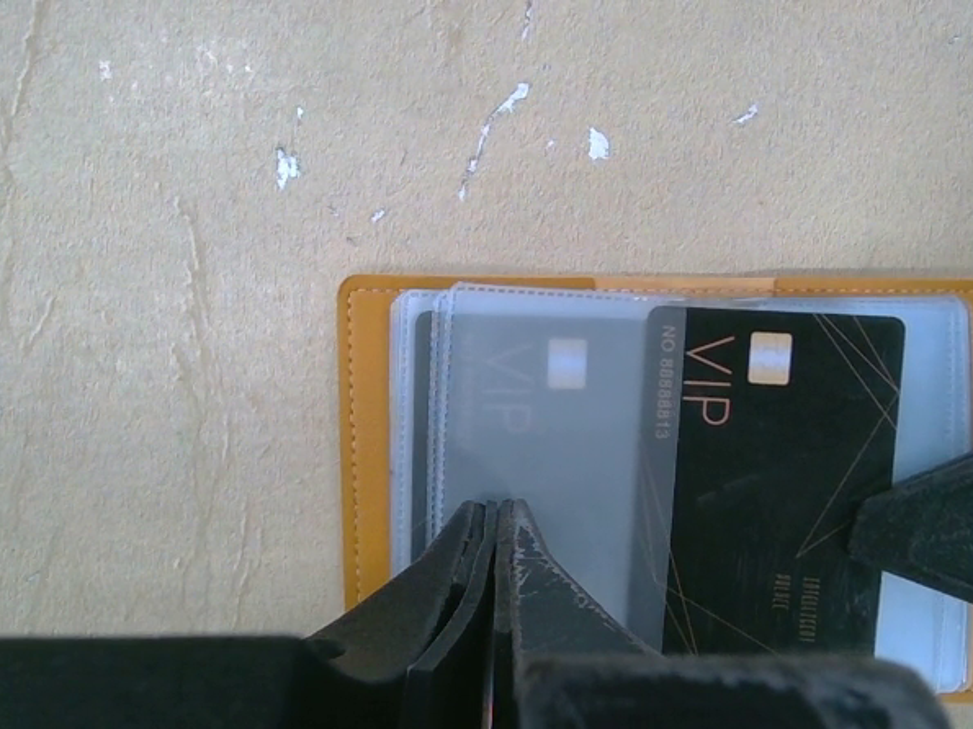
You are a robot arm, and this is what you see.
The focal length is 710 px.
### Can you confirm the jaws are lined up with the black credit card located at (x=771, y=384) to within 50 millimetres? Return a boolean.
False

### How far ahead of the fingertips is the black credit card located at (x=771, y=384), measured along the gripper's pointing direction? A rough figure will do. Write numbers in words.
Twenty-seven millimetres.

